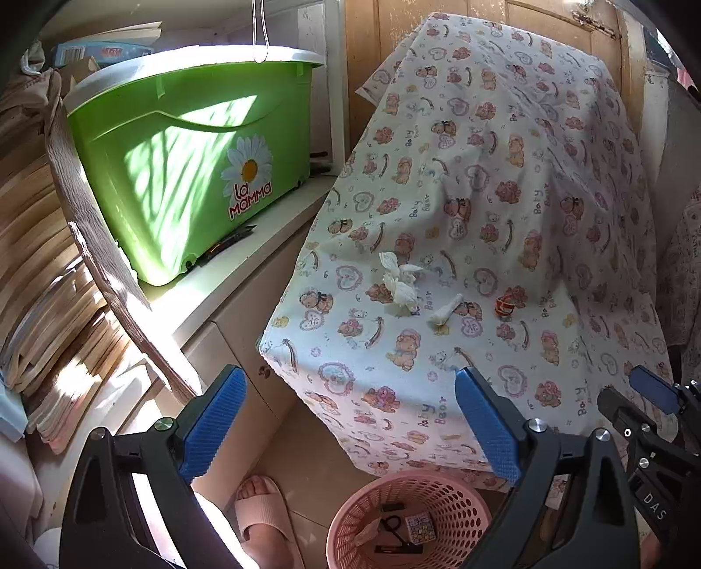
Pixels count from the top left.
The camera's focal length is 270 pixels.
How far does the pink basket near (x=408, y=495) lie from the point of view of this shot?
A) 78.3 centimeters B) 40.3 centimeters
B
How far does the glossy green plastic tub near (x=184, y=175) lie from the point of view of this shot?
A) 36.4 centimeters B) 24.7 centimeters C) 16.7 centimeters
B
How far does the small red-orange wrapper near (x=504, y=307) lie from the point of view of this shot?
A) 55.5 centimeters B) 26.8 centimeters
B
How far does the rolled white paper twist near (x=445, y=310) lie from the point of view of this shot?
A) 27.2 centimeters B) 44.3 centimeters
A
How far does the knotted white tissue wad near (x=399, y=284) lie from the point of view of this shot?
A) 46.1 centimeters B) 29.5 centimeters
B
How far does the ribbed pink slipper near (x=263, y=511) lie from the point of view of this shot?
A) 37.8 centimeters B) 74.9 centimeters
A
